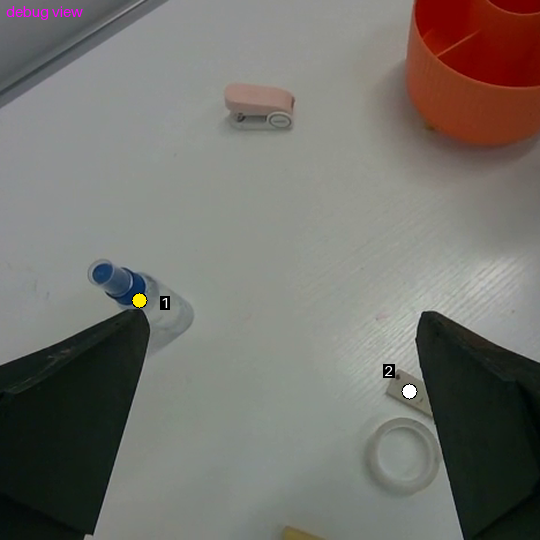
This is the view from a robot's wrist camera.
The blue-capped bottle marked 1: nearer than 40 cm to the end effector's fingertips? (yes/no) yes
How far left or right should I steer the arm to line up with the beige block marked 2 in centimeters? 9.1 to the right
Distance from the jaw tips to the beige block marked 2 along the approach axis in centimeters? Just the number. 6.3
